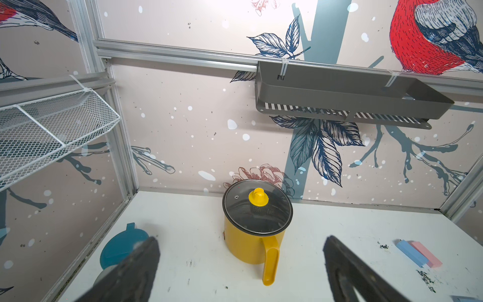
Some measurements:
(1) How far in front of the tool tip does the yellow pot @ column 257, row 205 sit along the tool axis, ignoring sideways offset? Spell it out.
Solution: Twenty-three centimetres.
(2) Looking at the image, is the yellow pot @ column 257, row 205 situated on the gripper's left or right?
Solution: Right.
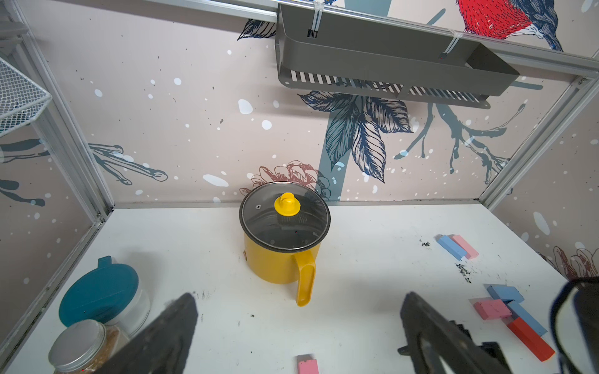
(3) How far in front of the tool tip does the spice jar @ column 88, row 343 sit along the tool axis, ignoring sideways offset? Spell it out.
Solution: Seven centimetres.
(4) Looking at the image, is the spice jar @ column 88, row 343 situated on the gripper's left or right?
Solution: Left.
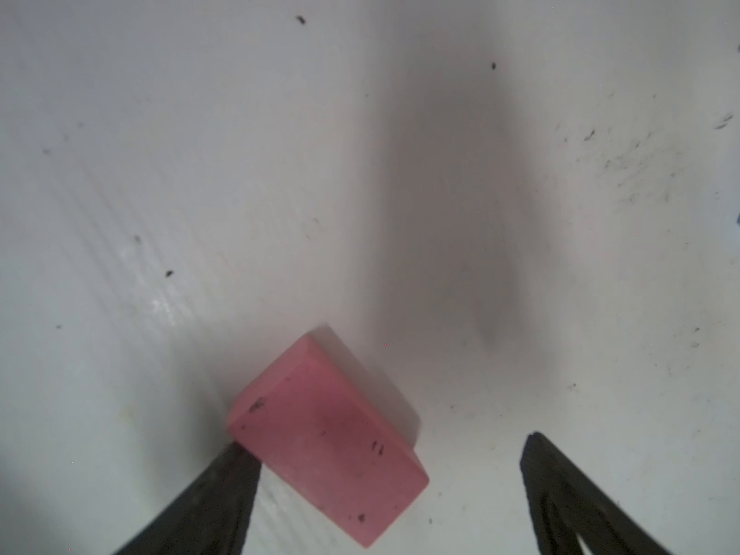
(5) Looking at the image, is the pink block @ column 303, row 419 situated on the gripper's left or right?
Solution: Left.
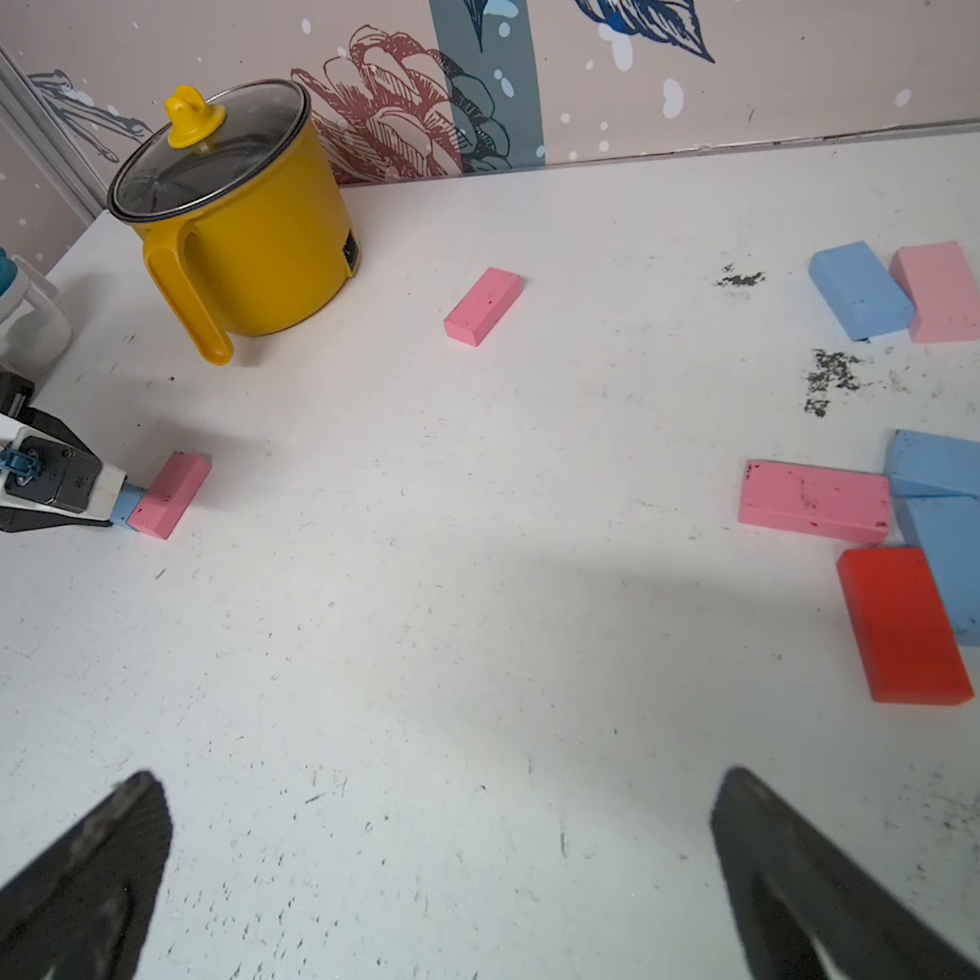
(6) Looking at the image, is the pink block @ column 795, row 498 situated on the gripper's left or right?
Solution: Right.
